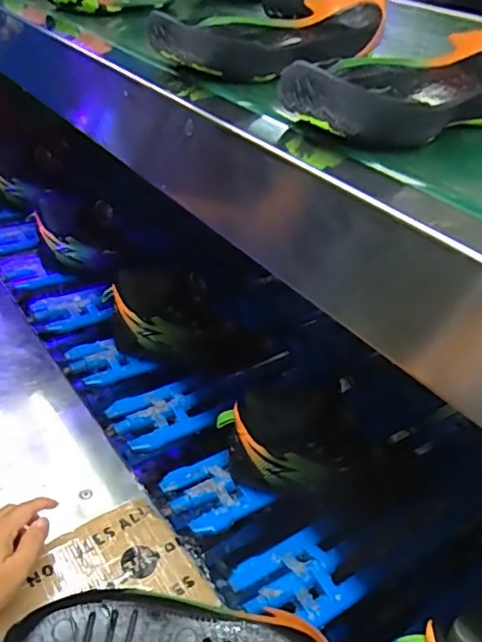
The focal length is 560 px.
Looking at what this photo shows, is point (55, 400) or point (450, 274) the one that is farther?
point (55, 400)

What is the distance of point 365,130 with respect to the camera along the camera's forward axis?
359 millimetres

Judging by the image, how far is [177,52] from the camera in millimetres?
459

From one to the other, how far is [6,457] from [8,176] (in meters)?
0.71

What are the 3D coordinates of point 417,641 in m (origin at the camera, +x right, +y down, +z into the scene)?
(0.142, 0.258, 0.439)

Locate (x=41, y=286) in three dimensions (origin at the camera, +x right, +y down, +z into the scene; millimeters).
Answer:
(-354, -59, 975)

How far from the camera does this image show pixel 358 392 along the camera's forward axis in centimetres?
59.1

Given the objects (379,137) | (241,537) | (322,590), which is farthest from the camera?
(241,537)

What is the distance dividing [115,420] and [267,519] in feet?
0.92

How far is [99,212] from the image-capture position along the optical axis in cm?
94.4

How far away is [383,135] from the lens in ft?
1.21

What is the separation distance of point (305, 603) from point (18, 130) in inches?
44.63

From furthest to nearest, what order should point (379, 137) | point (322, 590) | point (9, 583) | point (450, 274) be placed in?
1. point (450, 274)
2. point (322, 590)
3. point (9, 583)
4. point (379, 137)

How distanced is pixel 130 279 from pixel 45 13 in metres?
0.34

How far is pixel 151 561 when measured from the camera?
518mm

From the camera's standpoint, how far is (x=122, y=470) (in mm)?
610

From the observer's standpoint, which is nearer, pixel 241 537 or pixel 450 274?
pixel 450 274

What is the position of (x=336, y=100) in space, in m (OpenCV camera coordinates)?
(0.056, -0.130, 0.348)

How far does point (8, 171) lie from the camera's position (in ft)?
3.83

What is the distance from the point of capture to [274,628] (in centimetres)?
45.7

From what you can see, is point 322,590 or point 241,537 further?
point 241,537

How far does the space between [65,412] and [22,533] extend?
8.22 inches

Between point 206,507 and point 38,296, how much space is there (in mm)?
511
